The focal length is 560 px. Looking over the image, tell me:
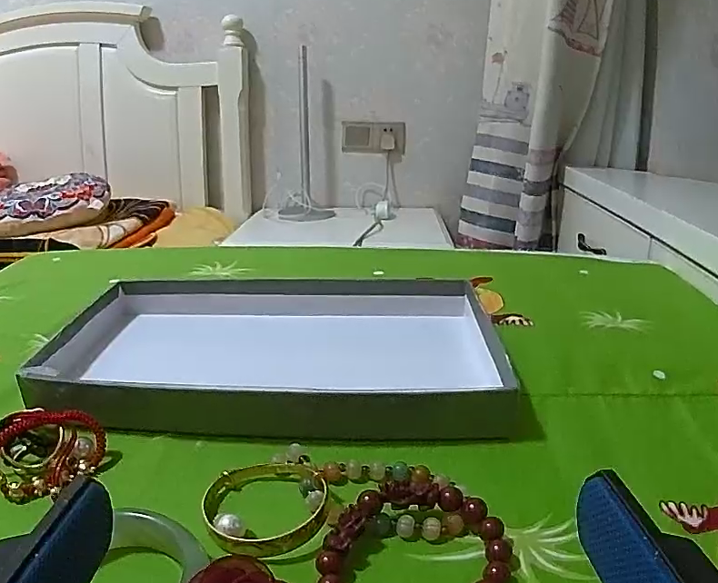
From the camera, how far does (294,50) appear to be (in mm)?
1466

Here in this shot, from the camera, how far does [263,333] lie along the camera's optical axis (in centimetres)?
42.3

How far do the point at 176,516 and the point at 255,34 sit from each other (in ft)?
4.880

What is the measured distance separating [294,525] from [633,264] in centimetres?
53.0

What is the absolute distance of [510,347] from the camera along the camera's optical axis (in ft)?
1.331

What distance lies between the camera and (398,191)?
159.0 cm

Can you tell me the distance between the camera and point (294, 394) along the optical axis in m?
0.286

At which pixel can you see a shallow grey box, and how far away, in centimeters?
(268, 405), 28.9 centimeters

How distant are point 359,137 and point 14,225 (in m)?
0.944

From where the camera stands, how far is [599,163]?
103.6cm

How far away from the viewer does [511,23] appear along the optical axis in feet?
3.788

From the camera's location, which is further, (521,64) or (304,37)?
(304,37)

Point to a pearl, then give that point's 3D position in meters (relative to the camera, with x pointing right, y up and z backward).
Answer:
[228, 524], at (-0.056, -0.101, -0.224)

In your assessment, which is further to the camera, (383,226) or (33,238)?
(383,226)

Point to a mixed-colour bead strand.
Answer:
(388, 479)

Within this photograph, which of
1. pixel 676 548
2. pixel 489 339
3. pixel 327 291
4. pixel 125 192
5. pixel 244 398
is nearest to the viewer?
pixel 676 548

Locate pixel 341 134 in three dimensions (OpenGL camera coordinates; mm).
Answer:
(-48, 443, -1544)

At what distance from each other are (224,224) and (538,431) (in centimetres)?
126.9

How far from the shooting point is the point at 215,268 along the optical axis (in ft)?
1.923

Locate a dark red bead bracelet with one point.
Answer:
[414,566]

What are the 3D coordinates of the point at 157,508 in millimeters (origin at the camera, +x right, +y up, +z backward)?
(-97, -104, -243)
